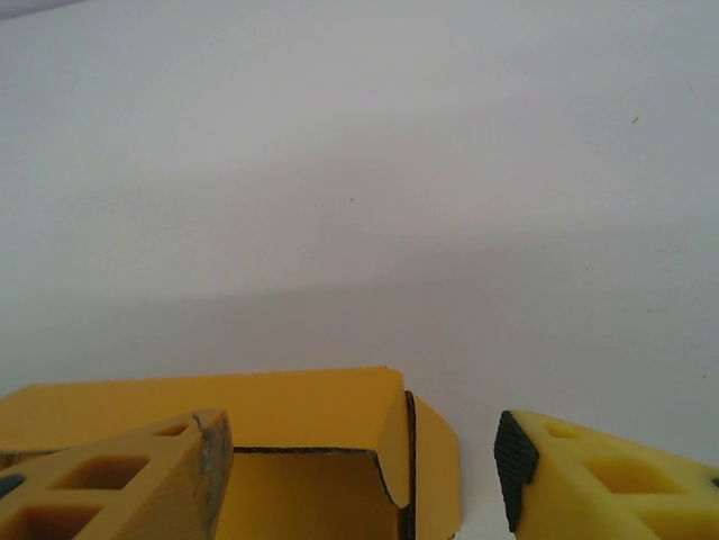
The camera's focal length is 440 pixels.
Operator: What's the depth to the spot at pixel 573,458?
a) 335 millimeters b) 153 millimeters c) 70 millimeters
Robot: c
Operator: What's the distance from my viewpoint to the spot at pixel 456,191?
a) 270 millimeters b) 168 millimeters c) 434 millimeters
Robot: a
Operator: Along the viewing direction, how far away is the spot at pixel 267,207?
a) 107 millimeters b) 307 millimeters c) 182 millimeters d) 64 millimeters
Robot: b
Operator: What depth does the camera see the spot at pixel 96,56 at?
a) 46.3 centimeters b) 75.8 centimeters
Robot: a
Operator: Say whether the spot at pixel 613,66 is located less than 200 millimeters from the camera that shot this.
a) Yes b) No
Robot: b
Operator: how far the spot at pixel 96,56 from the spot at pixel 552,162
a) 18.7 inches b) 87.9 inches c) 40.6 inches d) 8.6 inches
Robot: a
